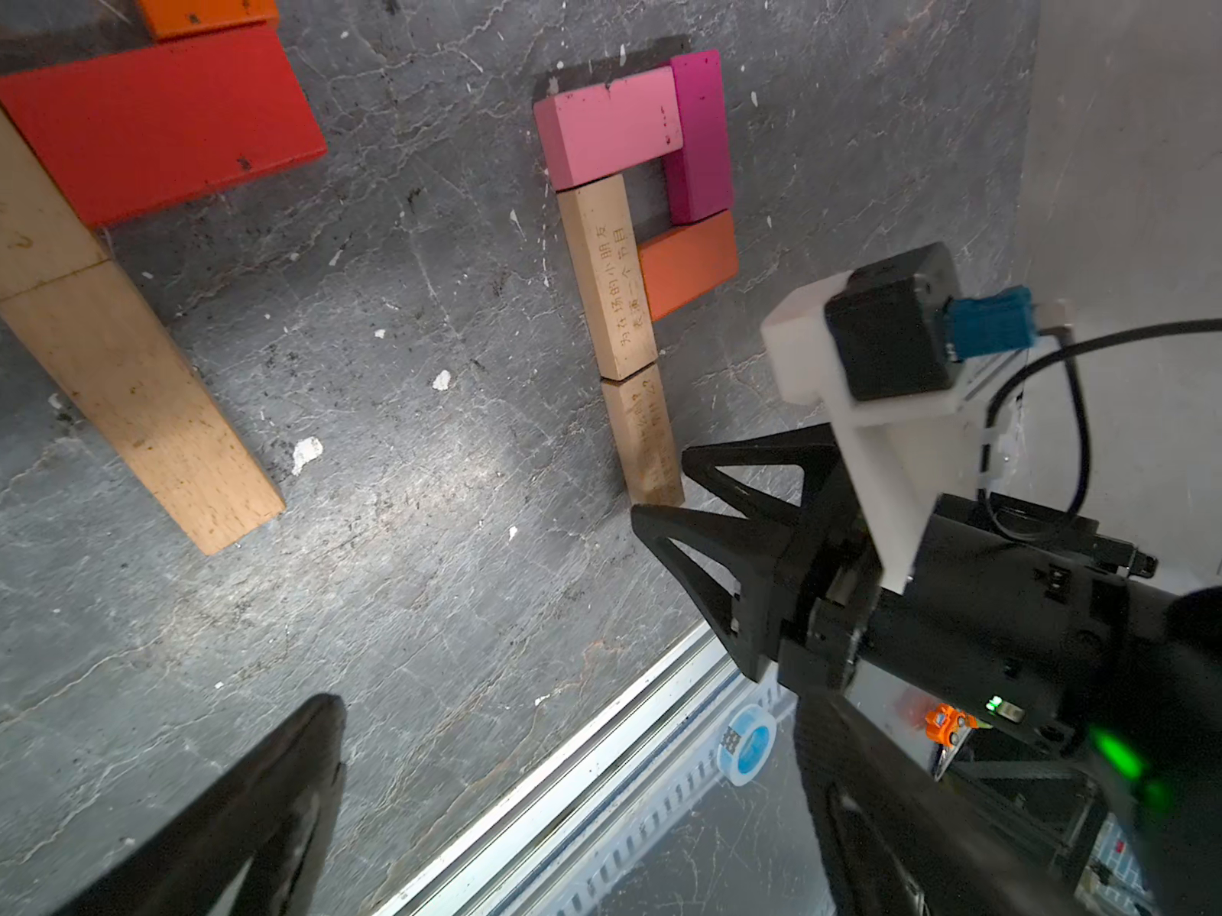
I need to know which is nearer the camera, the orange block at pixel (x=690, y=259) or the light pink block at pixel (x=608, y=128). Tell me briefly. The light pink block, by the look of it.
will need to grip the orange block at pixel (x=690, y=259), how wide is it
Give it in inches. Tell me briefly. About 1.2 inches, judging by the image.
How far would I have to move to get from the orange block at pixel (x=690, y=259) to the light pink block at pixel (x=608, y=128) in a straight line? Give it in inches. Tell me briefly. Roughly 2.6 inches in a straight line.
